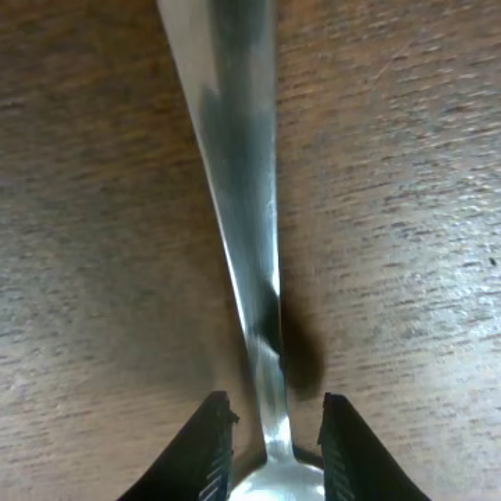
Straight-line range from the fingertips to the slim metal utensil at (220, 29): 73 millimeters.
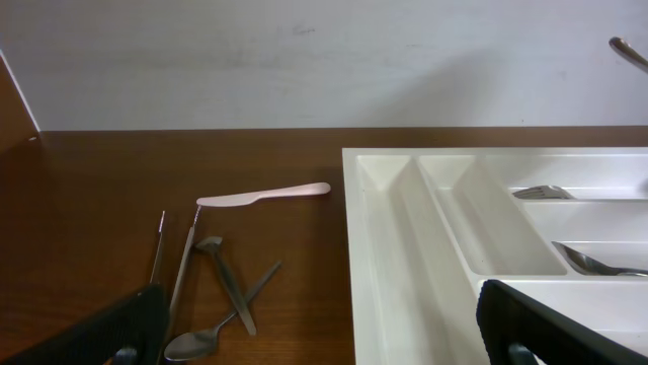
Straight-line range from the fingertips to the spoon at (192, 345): 217 millimeters.
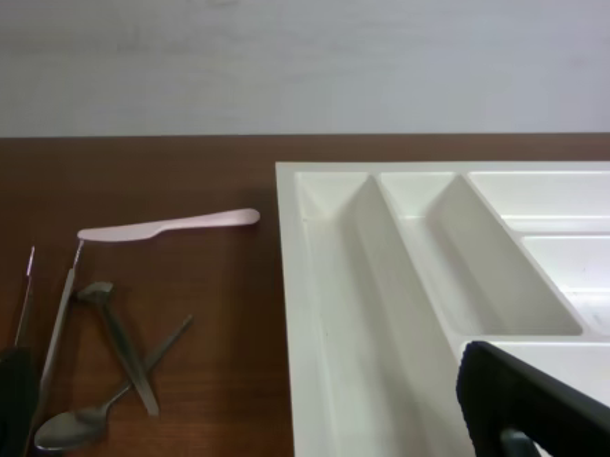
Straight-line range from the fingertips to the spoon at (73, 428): 216 millimeters.
